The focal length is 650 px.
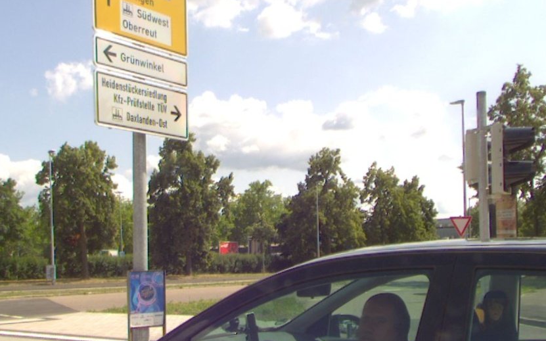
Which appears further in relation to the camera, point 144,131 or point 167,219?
point 167,219

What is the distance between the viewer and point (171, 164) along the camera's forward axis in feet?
167

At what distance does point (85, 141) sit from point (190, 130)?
127 feet

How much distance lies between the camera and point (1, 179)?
158 feet

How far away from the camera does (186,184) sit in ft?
166

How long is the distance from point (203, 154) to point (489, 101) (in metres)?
45.9

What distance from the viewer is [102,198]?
4558 centimetres

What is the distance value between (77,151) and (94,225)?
569cm

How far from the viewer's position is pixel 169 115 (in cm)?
1079

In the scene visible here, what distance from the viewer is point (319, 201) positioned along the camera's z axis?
6791 cm

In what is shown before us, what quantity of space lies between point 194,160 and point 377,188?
29092mm

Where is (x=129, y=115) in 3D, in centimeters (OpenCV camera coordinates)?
(-225, -81, 1006)

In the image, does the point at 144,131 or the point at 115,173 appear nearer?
the point at 144,131

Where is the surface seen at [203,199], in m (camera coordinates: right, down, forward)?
(-5.75, 2.29, 52.39)

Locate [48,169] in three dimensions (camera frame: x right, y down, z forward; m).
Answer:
(-15.93, -0.09, 44.92)

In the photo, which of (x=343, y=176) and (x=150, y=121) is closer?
(x=150, y=121)

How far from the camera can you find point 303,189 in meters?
70.1

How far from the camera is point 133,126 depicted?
10.1 meters

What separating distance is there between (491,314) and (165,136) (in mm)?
9035

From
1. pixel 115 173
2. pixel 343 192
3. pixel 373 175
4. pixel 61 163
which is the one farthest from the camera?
pixel 373 175

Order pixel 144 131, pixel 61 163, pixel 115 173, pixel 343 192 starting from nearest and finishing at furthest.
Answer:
pixel 144 131 < pixel 61 163 < pixel 115 173 < pixel 343 192

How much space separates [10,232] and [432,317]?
5062 cm

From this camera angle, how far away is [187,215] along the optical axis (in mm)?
50649
